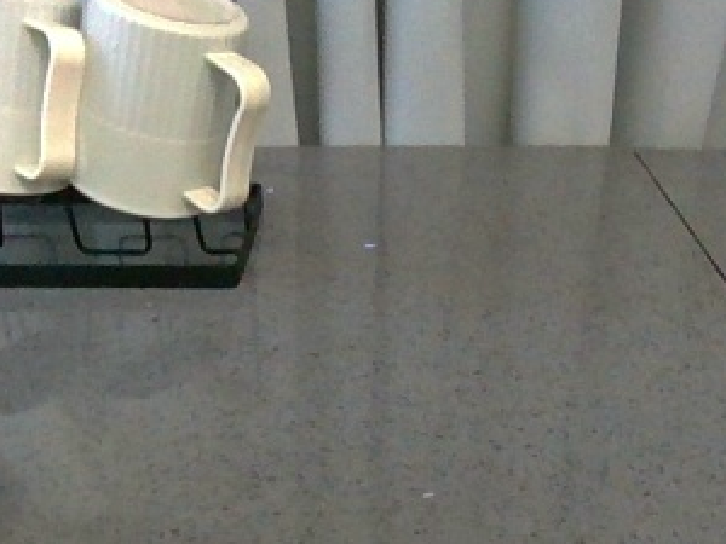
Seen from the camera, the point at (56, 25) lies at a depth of 45.0 cm.
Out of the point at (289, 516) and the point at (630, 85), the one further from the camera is the point at (630, 85).
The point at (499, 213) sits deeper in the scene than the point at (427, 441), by 22.5 cm.
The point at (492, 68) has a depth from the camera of 73.2 cm.
